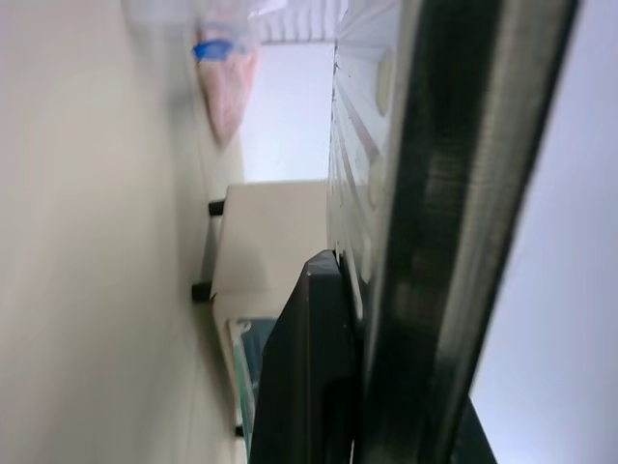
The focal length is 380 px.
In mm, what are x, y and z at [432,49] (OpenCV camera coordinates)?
(14, -21, 44)

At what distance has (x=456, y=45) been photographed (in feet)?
0.14

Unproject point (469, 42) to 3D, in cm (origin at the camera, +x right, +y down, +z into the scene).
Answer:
(1.8, -2.2, 4.2)

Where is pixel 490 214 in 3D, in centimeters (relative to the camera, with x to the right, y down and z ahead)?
(2.3, -0.2, 4.8)

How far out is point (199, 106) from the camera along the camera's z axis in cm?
35.1

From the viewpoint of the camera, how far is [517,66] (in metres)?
0.04

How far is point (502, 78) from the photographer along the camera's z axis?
43mm

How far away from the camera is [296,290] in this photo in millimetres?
70

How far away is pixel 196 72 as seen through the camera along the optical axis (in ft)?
1.12

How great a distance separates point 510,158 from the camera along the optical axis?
46 millimetres

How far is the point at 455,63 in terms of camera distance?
0.04m

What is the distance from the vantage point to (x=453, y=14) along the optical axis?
0.137 ft
